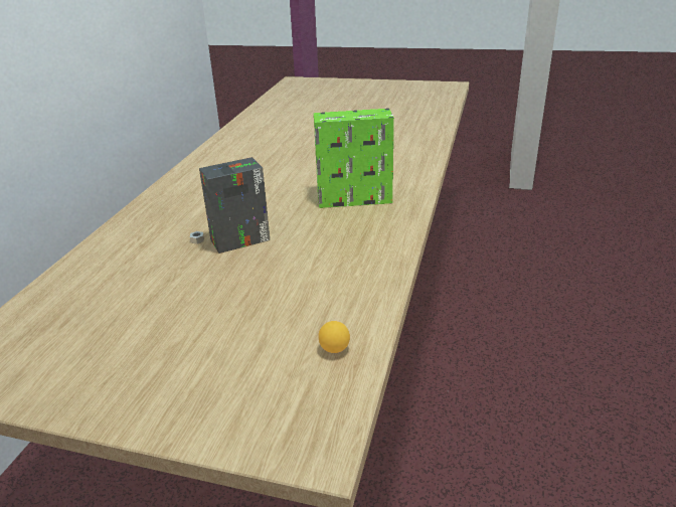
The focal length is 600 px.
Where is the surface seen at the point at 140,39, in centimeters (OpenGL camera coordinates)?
(-61.4, 66.4, -185.4)

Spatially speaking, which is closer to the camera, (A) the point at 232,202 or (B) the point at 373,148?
(A) the point at 232,202

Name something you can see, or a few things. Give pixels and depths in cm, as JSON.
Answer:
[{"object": "ball", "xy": [334, 336], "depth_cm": 86.5}, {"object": "box", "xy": [354, 157], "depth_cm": 125.0}]

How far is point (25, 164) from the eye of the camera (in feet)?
4.747

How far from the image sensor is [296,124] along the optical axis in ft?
5.862

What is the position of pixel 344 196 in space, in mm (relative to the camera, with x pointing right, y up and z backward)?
(14, 122, -1295)

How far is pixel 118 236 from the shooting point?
4.014ft

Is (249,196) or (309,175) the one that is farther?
(309,175)

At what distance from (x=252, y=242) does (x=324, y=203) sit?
20.5cm

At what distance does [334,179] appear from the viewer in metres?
1.272

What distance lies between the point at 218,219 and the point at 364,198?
1.111 ft

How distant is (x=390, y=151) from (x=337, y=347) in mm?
527

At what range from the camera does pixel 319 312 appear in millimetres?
981

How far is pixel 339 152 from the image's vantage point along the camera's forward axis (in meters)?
1.242

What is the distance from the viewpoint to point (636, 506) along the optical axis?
1361 mm

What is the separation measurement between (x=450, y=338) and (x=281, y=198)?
80.9 centimetres

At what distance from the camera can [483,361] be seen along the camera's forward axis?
5.854ft

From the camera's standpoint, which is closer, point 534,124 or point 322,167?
point 322,167
